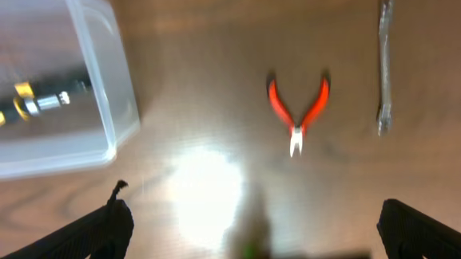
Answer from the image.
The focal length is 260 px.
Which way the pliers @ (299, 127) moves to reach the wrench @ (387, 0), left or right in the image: right.
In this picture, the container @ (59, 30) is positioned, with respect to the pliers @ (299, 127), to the left.
